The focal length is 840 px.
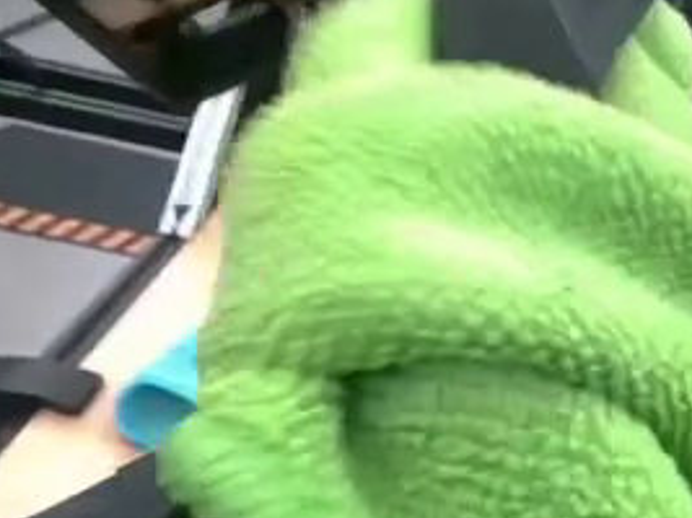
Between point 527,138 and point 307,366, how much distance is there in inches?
1.12

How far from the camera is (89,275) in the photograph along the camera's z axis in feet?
6.14

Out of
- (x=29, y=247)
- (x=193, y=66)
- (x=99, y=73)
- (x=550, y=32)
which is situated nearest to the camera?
(x=550, y=32)

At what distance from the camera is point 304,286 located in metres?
0.07

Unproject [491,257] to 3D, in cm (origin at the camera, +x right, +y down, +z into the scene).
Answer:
(1.3, 0.0, 7.3)

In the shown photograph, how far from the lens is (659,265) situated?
0.08 meters

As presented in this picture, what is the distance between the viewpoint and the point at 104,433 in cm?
40.5

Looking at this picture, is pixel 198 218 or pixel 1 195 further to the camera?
pixel 1 195

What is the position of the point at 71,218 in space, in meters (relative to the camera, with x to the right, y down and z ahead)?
(-0.596, -0.090, 2.065)

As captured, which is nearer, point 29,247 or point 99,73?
point 99,73

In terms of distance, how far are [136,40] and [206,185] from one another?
38.6cm

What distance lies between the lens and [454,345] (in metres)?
0.07

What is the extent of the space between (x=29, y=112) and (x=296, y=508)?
64.9 cm

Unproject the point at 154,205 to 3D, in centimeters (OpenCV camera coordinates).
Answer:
(-43.9, -12.7, 215.5)

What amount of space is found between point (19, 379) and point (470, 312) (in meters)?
0.39

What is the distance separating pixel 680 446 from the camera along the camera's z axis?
0.07 meters

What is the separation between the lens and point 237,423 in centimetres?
7.2

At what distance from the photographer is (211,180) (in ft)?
1.86

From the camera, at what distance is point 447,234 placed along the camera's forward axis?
0.245ft

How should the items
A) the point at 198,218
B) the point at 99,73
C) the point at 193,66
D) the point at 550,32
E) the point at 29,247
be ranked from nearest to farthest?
1. the point at 550,32
2. the point at 193,66
3. the point at 198,218
4. the point at 99,73
5. the point at 29,247

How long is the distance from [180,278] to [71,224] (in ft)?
5.33

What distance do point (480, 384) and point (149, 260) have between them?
472 millimetres

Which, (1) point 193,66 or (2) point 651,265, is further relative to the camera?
(1) point 193,66
